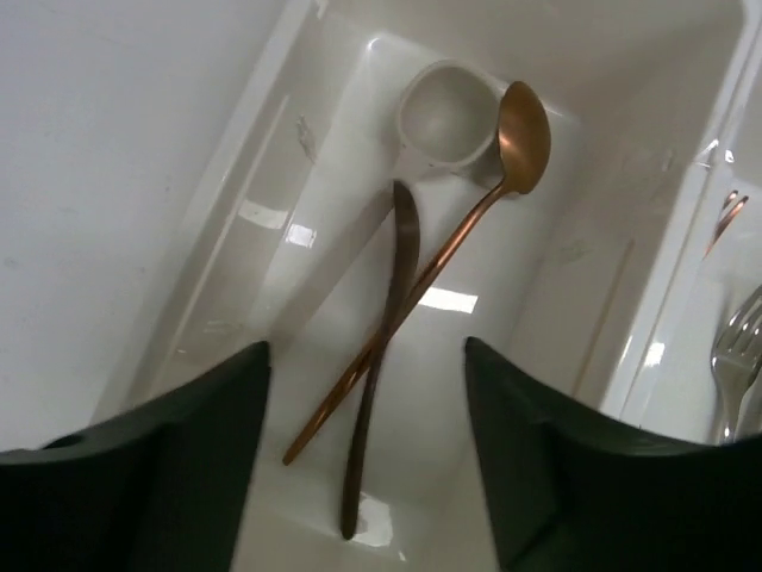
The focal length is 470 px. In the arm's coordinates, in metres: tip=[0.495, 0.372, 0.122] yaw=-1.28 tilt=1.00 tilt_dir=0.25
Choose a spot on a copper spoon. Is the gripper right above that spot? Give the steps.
Copper spoon: pixel (522, 122)
Where the gripper would land: (363, 350)
Offset right in the image ~ 0.069 m
Offset up in the image ~ 0.097 m
Image right, in the arm's axes = (cos(yaw), sin(yaw)) = (cos(-1.28), sin(-1.28)) = (0.287, -0.958)
Image up, in the arm's axes = (-sin(yaw), cos(yaw)) = (0.958, 0.287)
Move = offset right * image right + offset up * image up = 0.069 * (0.287, -0.958) + 0.097 * (0.958, 0.287) = (0.113, -0.038) m
New position = tip + move = (0.495, 0.372) + (0.113, -0.038) = (0.608, 0.334) m
Length of the move = sqrt(0.113**2 + (-0.038)**2) = 0.119 m
Lined up (within 0.02 m)? 0.119 >= 0.02, so no
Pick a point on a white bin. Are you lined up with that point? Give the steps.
White bin: pixel (562, 274)
Where the gripper would land: (363, 350)
Offset right in the image ~ 0.089 m
Offset up in the image ~ 0.032 m
Image right, in the arm's axes = (cos(yaw), sin(yaw)) = (cos(-1.28), sin(-1.28)) = (0.287, -0.958)
Image up, in the arm's axes = (-sin(yaw), cos(yaw)) = (0.958, 0.287)
Move = offset right * image right + offset up * image up = 0.089 * (0.287, -0.958) + 0.032 * (0.958, 0.287) = (0.056, -0.076) m
New position = tip + move = (0.495, 0.372) + (0.056, -0.076) = (0.551, 0.296) m
Length of the move = sqrt(0.056**2 + (-0.076)**2) = 0.094 m
Lined up (within 0.02 m)? 0.094 >= 0.02, so no
